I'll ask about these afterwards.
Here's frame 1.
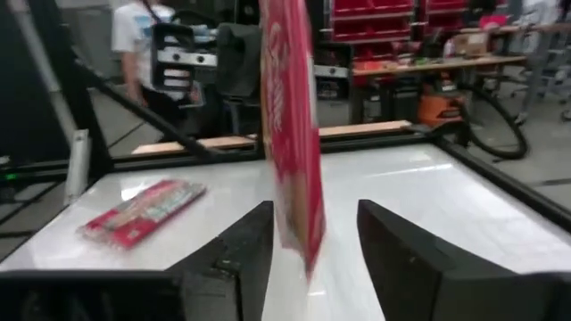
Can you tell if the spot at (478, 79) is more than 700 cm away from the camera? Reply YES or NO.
NO
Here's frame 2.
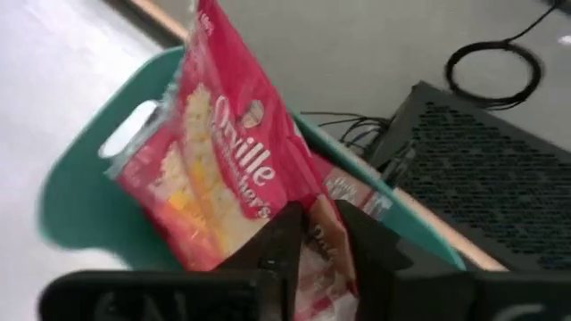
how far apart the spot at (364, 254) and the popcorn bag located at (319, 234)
Around 2.9 cm
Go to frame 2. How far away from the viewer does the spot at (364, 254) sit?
Around 7.2 cm
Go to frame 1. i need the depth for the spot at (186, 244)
Around 37.8 cm
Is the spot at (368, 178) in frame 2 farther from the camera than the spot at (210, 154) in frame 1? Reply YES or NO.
NO
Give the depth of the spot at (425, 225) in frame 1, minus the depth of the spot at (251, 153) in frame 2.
26.0 cm
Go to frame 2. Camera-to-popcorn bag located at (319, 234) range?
Around 9.9 cm
